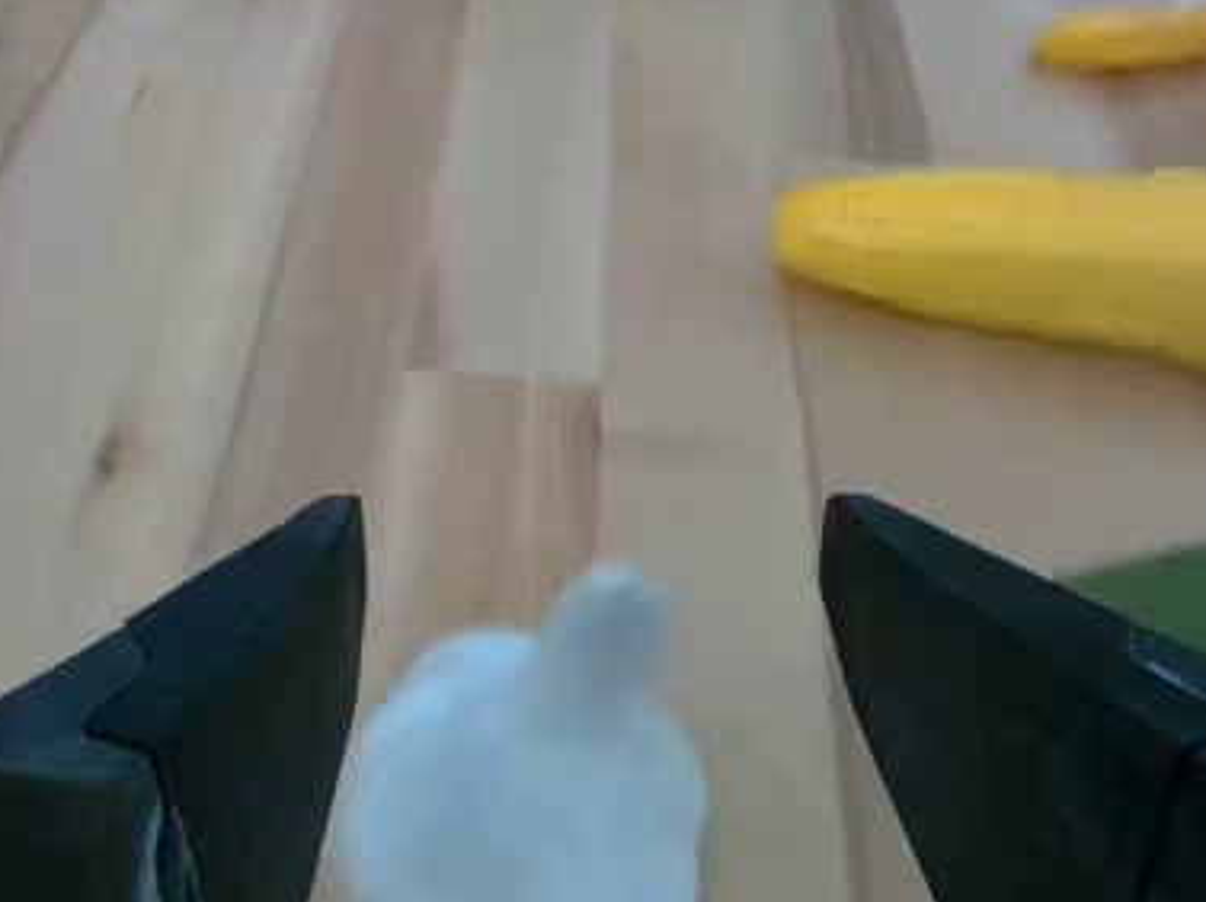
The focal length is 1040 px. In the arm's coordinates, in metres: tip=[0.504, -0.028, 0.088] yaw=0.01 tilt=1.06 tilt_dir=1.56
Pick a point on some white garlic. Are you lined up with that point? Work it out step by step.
White garlic: at (529, 775)
Going straight down, the gripper lands at: (576, 644)
Error right in the image ≈ -0.005 m
Error up in the image ≈ -0.008 m
Image right, in the arm's axes = (cos(yaw), sin(yaw)) = (cos(0.01), sin(0.01)) = (1.000, 0.010)
Image up, in the arm's axes = (-sin(yaw), cos(yaw)) = (-0.010, 1.000)
Move = error right × image right + error up × image up = -0.005 × (1.000, 0.010) + (-0.008) × (-0.010, 1.000) = (-0.005, -0.008) m
New position = tip + move = (0.504, -0.028) + (-0.005, -0.008) = (0.499, -0.036) m
Distance to move = √((-0.005)² + (-0.008)²) = 0.009 m
Lined up (within 0.02 m)? 0.009 < 0.02, so yes
